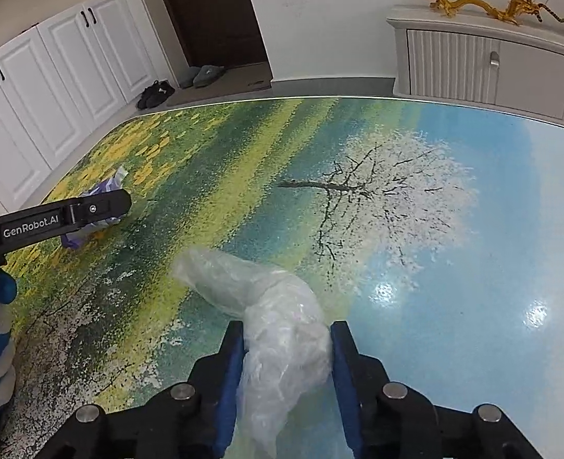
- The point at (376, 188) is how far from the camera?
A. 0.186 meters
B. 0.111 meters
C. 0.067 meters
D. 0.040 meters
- A. 0.186 meters
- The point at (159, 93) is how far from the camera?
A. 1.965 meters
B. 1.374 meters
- A. 1.965 meters
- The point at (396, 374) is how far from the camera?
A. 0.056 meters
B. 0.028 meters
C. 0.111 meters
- C. 0.111 meters
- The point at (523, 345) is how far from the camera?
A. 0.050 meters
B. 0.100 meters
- B. 0.100 meters
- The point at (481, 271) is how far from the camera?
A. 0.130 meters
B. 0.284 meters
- A. 0.130 meters
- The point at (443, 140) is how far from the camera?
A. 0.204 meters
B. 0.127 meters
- A. 0.204 meters
